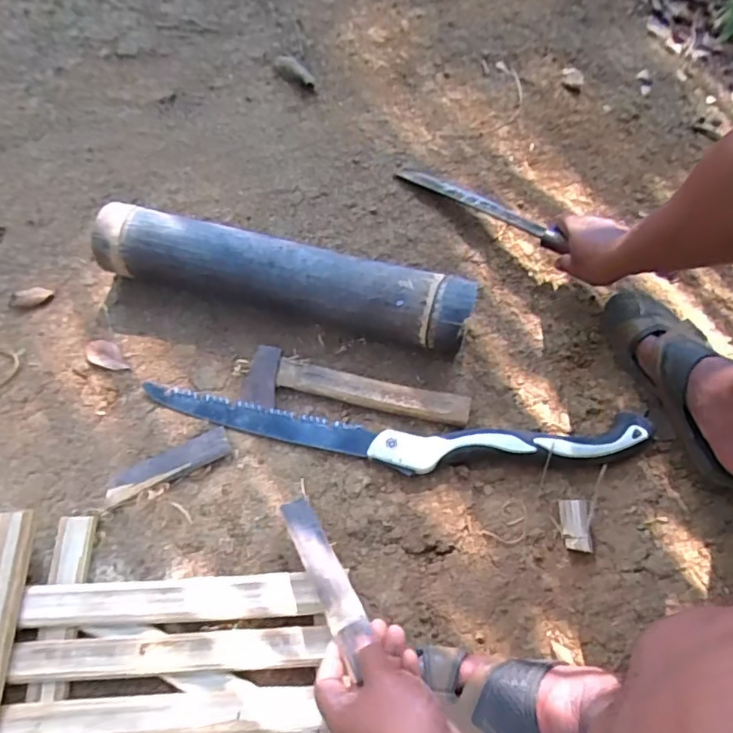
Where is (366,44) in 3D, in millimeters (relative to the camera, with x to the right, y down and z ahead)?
(1, -588, 1021)

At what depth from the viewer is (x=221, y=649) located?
0.54 metres

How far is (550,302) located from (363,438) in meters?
0.33

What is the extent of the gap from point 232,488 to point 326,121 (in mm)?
630

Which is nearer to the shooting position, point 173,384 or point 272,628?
point 272,628

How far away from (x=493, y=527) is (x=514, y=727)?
19.6 cm

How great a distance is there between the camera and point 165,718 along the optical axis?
1.679ft

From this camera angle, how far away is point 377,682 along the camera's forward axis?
1.315 feet

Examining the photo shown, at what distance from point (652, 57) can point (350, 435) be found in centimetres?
101.5

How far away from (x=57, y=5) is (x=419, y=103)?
28.35 inches

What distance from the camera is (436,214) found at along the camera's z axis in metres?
0.84

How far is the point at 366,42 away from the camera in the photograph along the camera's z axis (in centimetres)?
102.5

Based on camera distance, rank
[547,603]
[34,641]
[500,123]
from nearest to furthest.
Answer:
[34,641] < [547,603] < [500,123]

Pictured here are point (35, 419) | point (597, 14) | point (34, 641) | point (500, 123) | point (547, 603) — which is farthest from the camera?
point (597, 14)

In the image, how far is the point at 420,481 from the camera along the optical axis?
0.66 metres

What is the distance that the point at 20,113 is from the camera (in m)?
0.90

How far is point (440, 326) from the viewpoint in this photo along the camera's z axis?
2.167 ft

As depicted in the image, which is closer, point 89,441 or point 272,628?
point 272,628

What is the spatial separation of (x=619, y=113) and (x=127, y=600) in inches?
40.58

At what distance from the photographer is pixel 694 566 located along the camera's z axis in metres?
0.62

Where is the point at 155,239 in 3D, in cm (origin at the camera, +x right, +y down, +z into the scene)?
(-25.9, -15.6, 68.9)

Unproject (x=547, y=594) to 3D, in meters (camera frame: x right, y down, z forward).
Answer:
(0.198, 0.248, 0.610)
